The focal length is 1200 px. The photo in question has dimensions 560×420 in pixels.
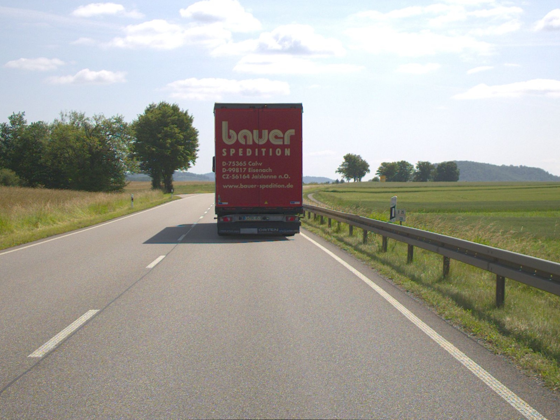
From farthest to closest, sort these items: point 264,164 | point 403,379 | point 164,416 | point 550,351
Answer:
point 264,164, point 550,351, point 403,379, point 164,416

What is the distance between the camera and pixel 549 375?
9.85 meters

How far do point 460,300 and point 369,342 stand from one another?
395cm

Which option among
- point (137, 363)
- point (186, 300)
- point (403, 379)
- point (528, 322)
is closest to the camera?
point (403, 379)

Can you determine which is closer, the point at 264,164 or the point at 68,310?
the point at 68,310

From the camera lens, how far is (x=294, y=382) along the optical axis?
9.56 metres

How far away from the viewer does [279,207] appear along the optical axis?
33.8 meters

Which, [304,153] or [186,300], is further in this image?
[304,153]

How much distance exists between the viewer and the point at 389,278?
66.5 ft

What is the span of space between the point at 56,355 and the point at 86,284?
307 inches

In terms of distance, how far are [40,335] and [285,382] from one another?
3.90 metres

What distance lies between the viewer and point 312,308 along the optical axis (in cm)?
1528

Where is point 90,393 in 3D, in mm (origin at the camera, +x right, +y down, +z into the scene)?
(-1414, 1359, 8948)

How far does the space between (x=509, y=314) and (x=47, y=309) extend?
568cm

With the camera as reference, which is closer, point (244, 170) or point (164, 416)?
point (164, 416)

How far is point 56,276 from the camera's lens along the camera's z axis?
20575 mm

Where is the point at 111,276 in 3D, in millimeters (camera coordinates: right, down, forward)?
(-2870, 1121, 20447)

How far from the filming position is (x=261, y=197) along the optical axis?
111 feet

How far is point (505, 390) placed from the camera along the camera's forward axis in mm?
9162

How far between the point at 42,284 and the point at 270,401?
429 inches

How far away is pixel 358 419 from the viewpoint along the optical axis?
313 inches

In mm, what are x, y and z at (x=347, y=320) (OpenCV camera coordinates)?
(782, 1276, 13916)

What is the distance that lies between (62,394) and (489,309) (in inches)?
275
